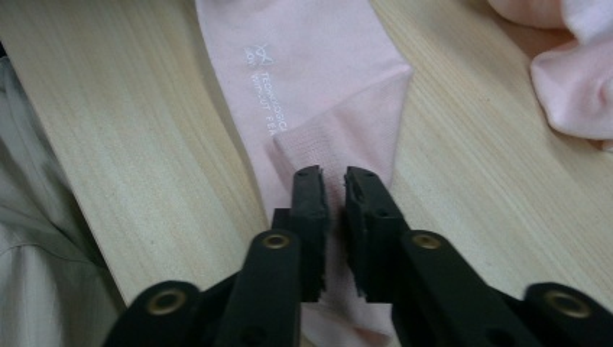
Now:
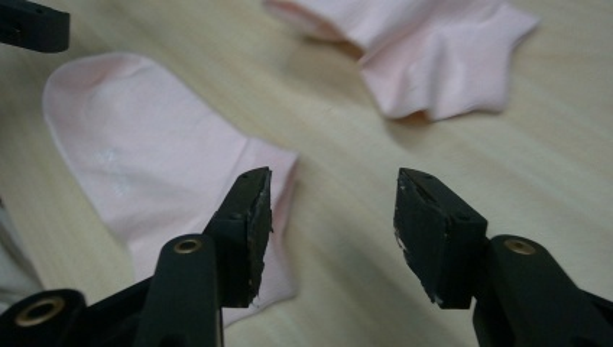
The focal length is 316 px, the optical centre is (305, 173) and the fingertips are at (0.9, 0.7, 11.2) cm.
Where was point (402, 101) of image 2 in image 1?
[590, 121]
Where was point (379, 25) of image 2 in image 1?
[603, 21]
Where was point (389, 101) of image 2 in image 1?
[562, 113]
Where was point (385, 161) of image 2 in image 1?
[543, 179]
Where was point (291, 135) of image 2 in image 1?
[442, 114]
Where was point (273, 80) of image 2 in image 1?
[426, 40]
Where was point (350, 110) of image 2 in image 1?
[511, 108]
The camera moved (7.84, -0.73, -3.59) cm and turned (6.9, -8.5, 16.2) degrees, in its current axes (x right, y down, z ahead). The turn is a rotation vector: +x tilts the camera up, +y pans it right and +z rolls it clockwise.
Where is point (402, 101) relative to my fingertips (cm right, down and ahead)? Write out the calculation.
Same point in image 1: (590, 121)
Lens distortion: small
Corrected for the turn = (590, 121) rotated by (-6.9, 8.5, -16.2) degrees = (651, 60)
Disparity in x = 651 - 402 = 249 px
Pixels from centre = 651 - 305 = 346 px
Depth = (focal length * move right - pixels from centre * move ahead) / disparity = (316 * 7.84 - 346 * (-3.59)) / 249 = (2477.44 - (-1242.14)) / 249 = 3719.58 / 249 = 14.9 cm
Right of the camera = (x - centre x) * depth / focal length = (402 - 305) * 14.9 / 316 = 4.6 cm
Down from the camera = (y - centre y) * depth / focal length = (101 - 173) * 14.9 / 316 = -3.4 cm
Offset = (right, down, depth) - fingertips = (4.6, -3.4, 14.9) - (0.9, 0.7, 11.2) = (3.7, -4.1, 3.7) cm
Is that point where the fingertips would close? no
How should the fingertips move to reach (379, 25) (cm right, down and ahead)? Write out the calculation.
Same point in image 1: (603, 21)
Lens distortion: small
Corrected for the turn = (603, 21) rotated by (-6.9, 8.5, -16.2) degrees = (621, -42)
Disparity in x = 621 - 379 = 242 px
Pixels from centre = 621 - 305 = 316 px
Depth = (focal length * move right - pixels from centre * move ahead) / disparity = (316 * 7.84 - 316 * (-3.59)) / 242 = (2477.44 - (-1134.44)) / 242 = 3611.88 / 242 = 14.9 cm
Right of the camera = (x - centre x) * depth / focal length = (379 - 305) * 14.9 / 316 = 3.5 cm
Down from the camera = (y - centre y) * depth / focal length = (25 - 173) * 14.9 / 316 = -7.0 cm
Offset = (right, down, depth) - fingertips = (3.5, -7.0, 14.9) - (0.9, 0.7, 11.2) = (2.6, -7.7, 3.7) cm
Is that point where the fingertips would close? no
